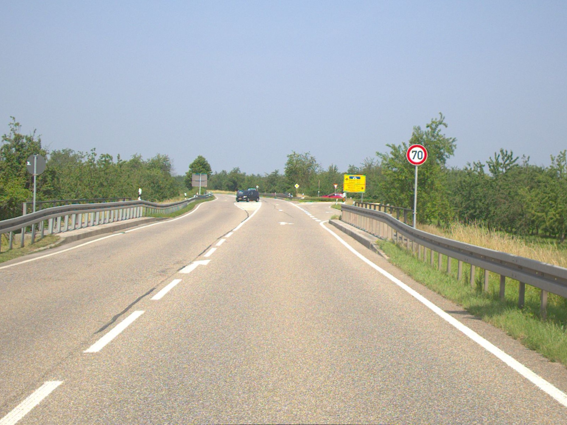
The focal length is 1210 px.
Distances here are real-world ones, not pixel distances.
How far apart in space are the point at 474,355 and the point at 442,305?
5.16 metres

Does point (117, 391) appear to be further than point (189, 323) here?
No

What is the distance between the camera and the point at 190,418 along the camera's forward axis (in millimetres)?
8231

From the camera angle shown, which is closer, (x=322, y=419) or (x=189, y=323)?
(x=322, y=419)

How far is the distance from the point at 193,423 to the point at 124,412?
0.59 metres

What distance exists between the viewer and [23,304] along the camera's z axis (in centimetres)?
1631

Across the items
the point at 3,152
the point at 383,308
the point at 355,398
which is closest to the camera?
the point at 355,398

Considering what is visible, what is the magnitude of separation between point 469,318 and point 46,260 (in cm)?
1355

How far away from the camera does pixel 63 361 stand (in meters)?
10.8

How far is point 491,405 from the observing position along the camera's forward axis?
29.1 ft

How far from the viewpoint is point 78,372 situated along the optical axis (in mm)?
10248

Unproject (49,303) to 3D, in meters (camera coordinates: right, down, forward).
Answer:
(-3.17, 1.23, 16.49)

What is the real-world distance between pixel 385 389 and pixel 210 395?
1384mm

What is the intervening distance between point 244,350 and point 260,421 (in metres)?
3.74

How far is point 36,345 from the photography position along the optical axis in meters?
12.0

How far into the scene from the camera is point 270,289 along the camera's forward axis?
63.6ft

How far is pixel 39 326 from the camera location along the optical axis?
13.7m

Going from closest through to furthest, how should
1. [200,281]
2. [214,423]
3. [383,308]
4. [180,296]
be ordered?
[214,423], [383,308], [180,296], [200,281]

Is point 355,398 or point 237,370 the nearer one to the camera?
point 355,398

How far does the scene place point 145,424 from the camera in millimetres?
8061

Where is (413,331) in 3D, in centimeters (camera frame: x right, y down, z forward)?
(148, 134, 1379)

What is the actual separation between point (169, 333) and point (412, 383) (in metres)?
4.06

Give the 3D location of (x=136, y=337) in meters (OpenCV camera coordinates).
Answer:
(-1.54, 1.31, 12.77)
